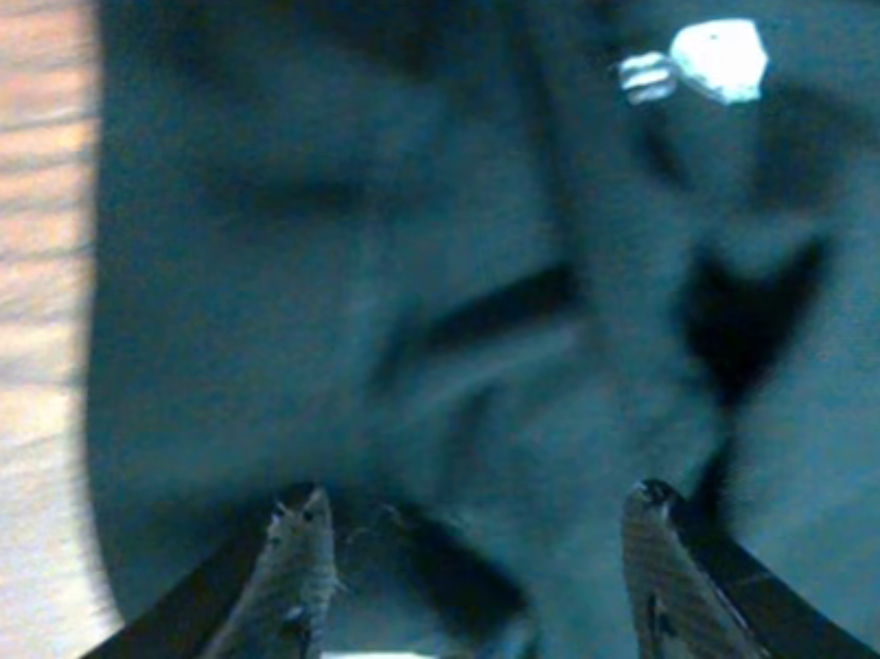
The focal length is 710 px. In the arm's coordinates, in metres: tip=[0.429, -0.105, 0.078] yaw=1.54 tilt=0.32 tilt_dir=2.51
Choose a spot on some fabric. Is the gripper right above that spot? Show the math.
Fabric: at (487, 294)
Going straight down, the gripper lands at: (415, 338)
Gap right in the image ≈ 0.018 m
Gap up in the image ≈ 0.012 m
Image right, in the arm's axes = (cos(yaw), sin(yaw)) = (cos(1.54), sin(1.54)) = (0.031, 1.000)
Image up, in the arm's axes = (-sin(yaw), cos(yaw)) = (-1.000, 0.031)
Move = gap right × image right + gap up × image up = 0.018 × (0.031, 1.000) + 0.012 × (-1.000, 0.031) = (-0.011, 0.018) m
New position = tip + move = (0.429, -0.105) + (-0.011, 0.018) = (0.418, -0.087) m
Distance to move = √((-0.011)² + 0.018²) = 0.021 m
Lined up (within 0.02 m)? 0.021 ≥ 0.02, so no
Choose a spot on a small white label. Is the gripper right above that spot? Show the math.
Small white label: at (716, 49)
Going straight down, the gripper lands at: (415, 338)
Gap right in the image ≈ 0.065 m
Gap up in the image ≈ 0.069 m
Image right, in the arm's axes = (cos(yaw), sin(yaw)) = (cos(1.54), sin(1.54)) = (0.031, 1.000)
Image up, in the arm's axes = (-sin(yaw), cos(yaw)) = (-1.000, 0.031)
Move = gap right × image right + gap up × image up = 0.065 × (0.031, 1.000) + 0.069 × (-1.000, 0.031) = (-0.067, 0.067) m
New position = tip + move = (0.429, -0.105) + (-0.067, 0.067) = (0.362, -0.038) m
Distance to move = √((-0.067)² + 0.067²) = 0.095 m
Lined up (within 0.02 m)? 0.095 ≥ 0.02, so no
